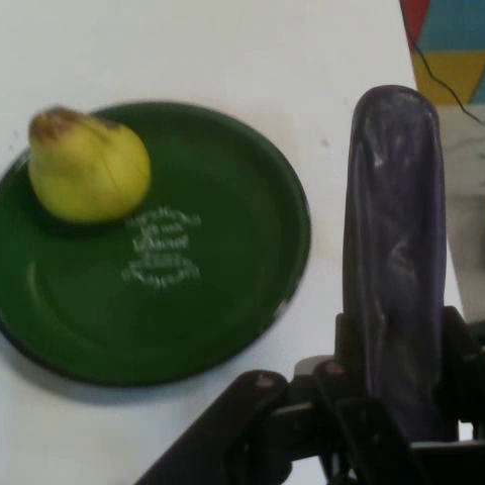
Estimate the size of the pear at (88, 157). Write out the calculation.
True size ≈ 7.6 cm
Opposite edges: (87, 224), (90, 115)
Size in pixels = √((90 - 87)² + (224 - 115)²) = 109 px
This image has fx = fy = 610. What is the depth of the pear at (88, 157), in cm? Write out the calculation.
Depth = focal length · true size / size in pixels = 610 · 7.6 / 109 = 42.5 cm
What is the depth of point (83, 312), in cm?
41.8
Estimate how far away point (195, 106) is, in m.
0.475
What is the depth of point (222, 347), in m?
0.394
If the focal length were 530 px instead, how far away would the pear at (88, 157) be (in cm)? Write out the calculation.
Depth = focal length · true size / size in pixels = 530 · 7.6 / 109 = 37.0 cm
